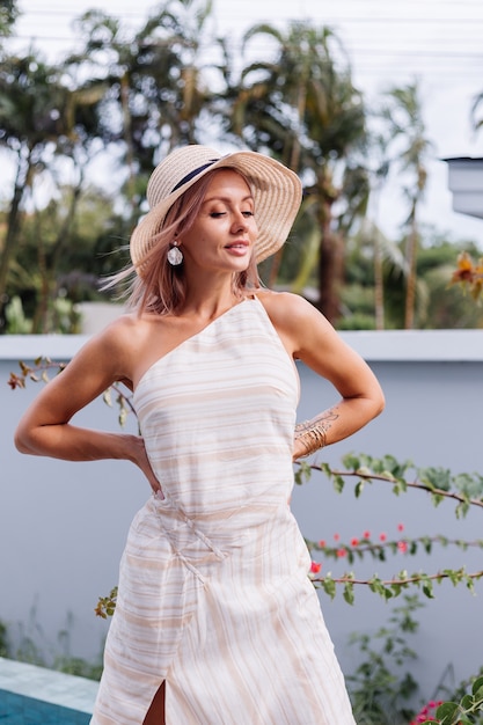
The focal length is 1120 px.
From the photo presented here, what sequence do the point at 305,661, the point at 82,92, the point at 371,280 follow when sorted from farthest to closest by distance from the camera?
the point at 371,280 > the point at 82,92 > the point at 305,661

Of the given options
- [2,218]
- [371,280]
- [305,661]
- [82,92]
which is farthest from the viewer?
[371,280]

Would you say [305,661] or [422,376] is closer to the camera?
[305,661]

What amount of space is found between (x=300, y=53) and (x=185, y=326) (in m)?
20.1

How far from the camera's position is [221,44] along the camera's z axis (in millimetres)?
21438

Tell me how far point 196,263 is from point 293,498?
2.38 meters

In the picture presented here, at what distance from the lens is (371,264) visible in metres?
30.1

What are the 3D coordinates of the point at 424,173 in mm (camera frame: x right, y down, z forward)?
(3996, -4135, 24531)

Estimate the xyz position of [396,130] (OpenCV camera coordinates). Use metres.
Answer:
(3.32, -4.97, 24.03)

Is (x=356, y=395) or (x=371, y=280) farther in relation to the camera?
(x=371, y=280)

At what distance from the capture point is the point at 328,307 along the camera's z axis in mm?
22391

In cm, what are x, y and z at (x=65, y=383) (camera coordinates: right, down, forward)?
(-33, 4, 208)

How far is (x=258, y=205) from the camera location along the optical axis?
2.22 meters

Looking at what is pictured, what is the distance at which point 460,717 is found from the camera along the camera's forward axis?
8.90 feet

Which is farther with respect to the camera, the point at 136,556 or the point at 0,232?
the point at 0,232

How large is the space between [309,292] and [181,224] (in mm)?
26377

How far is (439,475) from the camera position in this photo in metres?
3.23

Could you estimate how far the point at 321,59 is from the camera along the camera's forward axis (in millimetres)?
21562

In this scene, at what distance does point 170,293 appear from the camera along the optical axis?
210 cm

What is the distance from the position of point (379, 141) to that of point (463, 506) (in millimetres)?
21067

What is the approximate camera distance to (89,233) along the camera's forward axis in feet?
86.3

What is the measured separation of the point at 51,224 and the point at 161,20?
550cm

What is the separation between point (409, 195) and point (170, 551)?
23691mm
